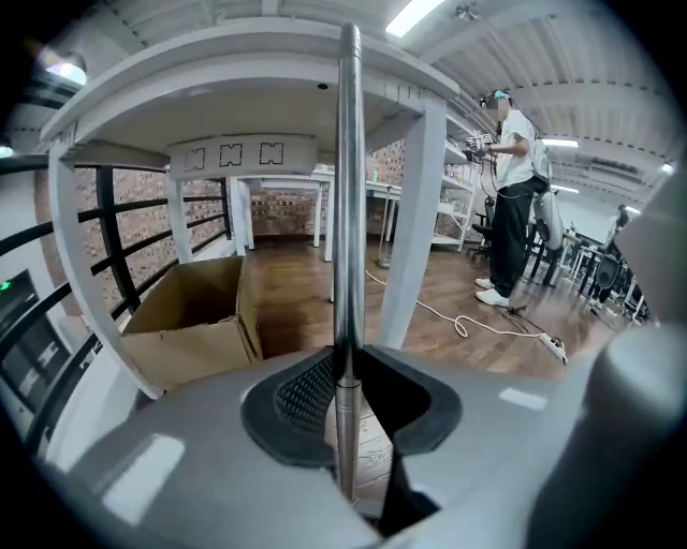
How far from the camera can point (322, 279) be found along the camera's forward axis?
107.9 cm

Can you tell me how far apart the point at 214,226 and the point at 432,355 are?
2.22 m

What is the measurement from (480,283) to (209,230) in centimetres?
279.4

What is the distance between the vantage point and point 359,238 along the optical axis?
91 millimetres

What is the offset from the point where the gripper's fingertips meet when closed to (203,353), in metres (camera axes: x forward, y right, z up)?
(0.134, -0.296, -0.115)

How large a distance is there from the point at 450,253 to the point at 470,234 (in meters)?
1.80

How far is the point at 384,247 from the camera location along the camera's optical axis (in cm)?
196.7

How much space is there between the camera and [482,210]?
287.9cm

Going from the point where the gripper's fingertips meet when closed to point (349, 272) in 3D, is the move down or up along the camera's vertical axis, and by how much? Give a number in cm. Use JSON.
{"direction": "up", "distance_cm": 5.2}

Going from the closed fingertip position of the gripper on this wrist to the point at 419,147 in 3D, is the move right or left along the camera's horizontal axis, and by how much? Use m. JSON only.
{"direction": "right", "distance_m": 0.107}

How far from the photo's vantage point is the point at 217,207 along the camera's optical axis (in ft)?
4.73

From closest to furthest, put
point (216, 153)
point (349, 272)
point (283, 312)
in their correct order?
1. point (349, 272)
2. point (216, 153)
3. point (283, 312)

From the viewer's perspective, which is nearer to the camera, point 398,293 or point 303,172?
point 398,293

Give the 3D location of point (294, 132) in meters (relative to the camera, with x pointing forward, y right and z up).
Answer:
(0.378, -0.149, 0.407)

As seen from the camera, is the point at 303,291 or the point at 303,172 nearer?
the point at 303,172

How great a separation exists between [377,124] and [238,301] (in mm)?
516

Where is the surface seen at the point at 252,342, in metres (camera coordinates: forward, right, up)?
(0.346, -0.227, -0.178)

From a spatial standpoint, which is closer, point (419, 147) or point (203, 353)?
point (419, 147)

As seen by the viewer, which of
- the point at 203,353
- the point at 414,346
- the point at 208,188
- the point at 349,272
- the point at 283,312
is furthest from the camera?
the point at 208,188

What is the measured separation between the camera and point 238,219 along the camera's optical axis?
38.58 inches

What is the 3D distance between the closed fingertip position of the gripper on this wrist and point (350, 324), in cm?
2.7

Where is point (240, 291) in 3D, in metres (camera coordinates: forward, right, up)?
(0.350, -0.253, -0.050)

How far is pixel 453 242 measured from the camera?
2.15 meters

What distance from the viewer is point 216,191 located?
136.0 centimetres

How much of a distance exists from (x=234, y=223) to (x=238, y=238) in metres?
0.11

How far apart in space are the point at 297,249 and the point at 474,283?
170.7cm

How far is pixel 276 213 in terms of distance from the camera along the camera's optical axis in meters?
1.71
